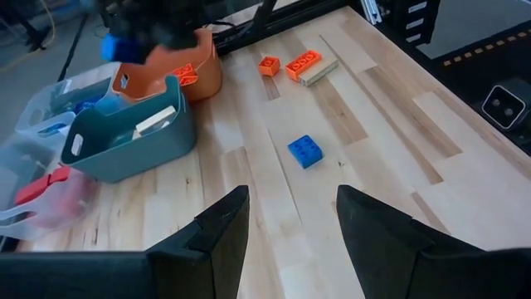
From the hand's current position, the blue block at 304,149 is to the right.
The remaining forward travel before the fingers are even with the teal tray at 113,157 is 282mm.
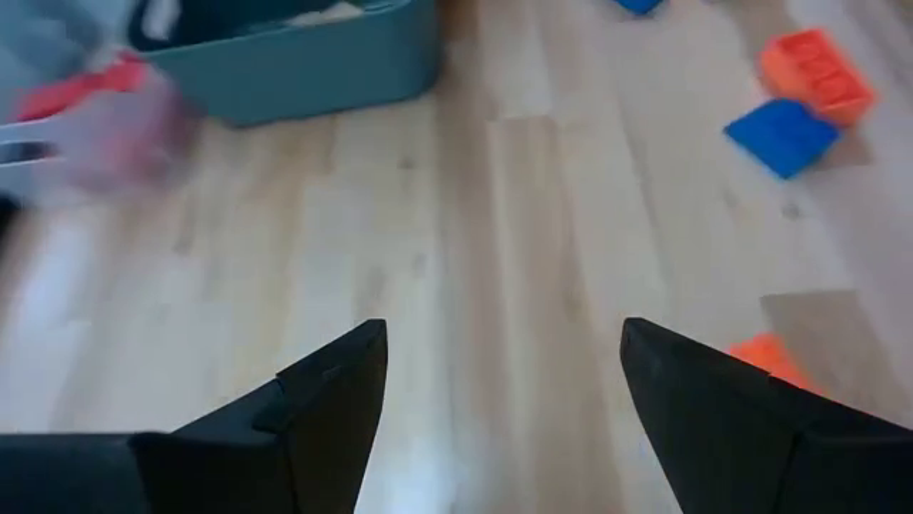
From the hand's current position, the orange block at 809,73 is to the right.
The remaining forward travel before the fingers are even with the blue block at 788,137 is 175mm.
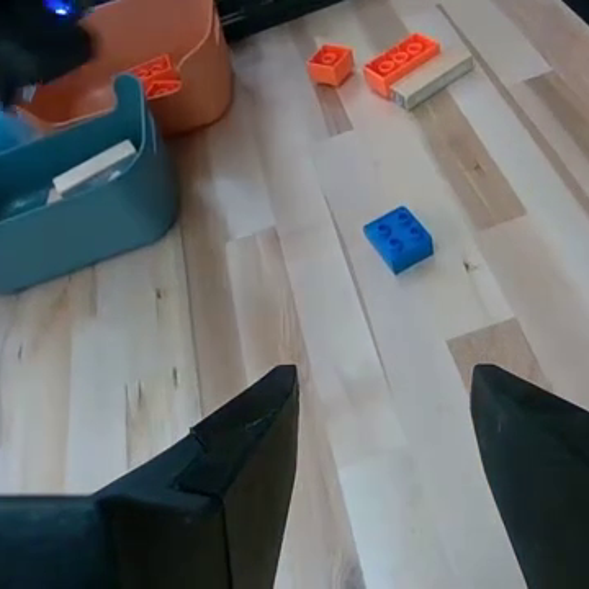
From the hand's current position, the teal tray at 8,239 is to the left.
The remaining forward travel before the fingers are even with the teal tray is 284mm.
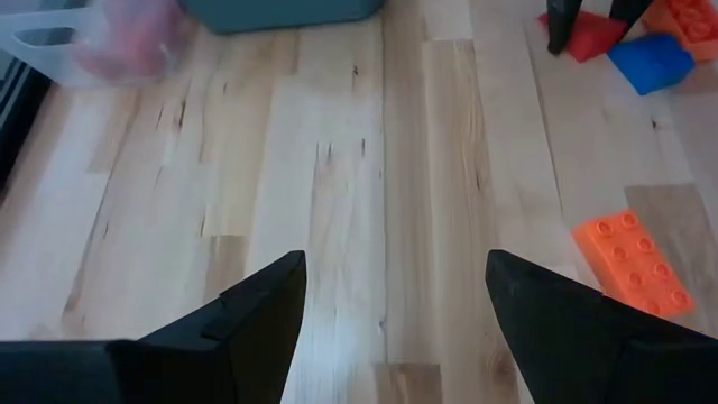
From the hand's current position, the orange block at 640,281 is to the right.
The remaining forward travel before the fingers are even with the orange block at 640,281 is 83mm.
